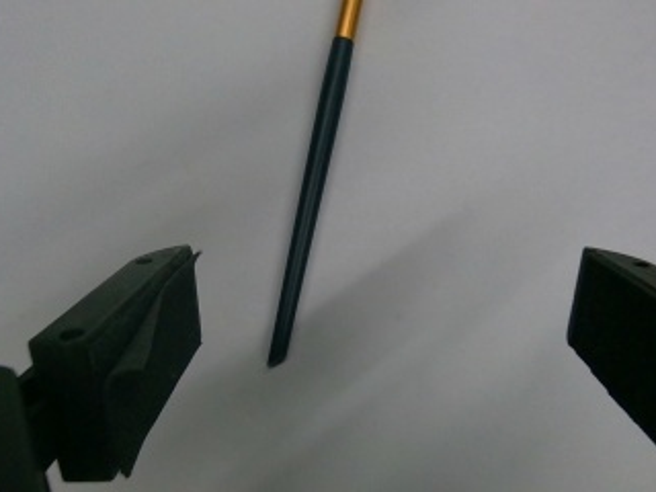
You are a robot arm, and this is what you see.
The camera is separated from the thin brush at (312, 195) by 14 cm.
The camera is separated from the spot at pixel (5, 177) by 14 cm.
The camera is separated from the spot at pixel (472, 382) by 14 cm.
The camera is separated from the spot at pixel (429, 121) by 16 cm.
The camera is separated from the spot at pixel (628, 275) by 8 cm.
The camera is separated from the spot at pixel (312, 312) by 14 cm.
